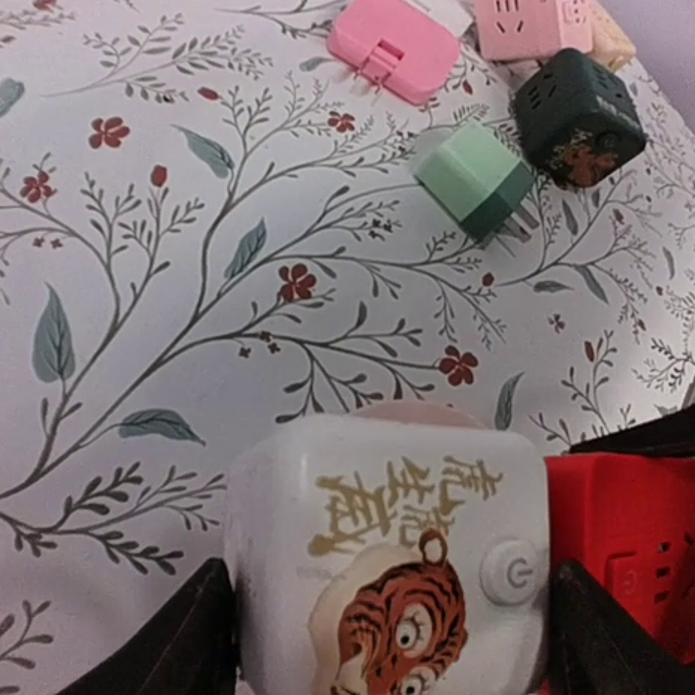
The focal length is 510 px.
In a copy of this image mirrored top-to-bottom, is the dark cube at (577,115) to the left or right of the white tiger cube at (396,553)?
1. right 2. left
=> 1.
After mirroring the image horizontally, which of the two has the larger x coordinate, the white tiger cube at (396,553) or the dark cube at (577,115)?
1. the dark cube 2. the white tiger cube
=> 2.
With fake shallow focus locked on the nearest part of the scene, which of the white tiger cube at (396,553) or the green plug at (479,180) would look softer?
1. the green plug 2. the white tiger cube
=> 1.
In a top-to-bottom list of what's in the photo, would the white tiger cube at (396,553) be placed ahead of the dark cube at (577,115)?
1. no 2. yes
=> 1.
